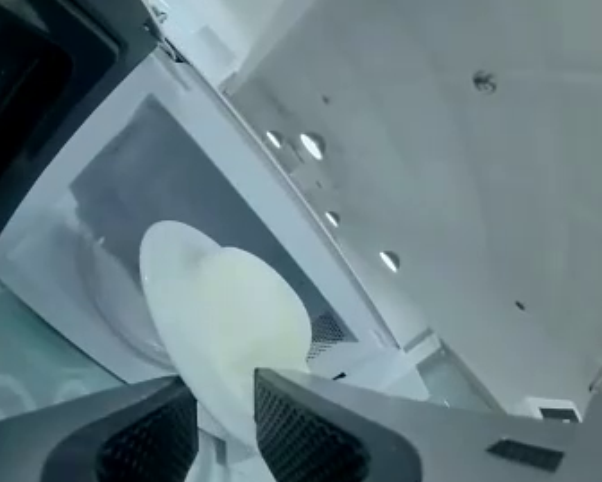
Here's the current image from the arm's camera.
Operator: Based on this photo, what's the distance between the spot at (47, 135) and the plate @ (219, 310)?
Robot: The distance is about 5.5 inches.
Operator: Can you tell me whether the spot at (147, 9) or the spot at (455, 172) is closer to the camera?
Robot: The spot at (147, 9) is closer.
Operator: Which is more close to camera, the spot at (138, 72) or the spot at (47, 135)?
Robot: the spot at (47, 135)
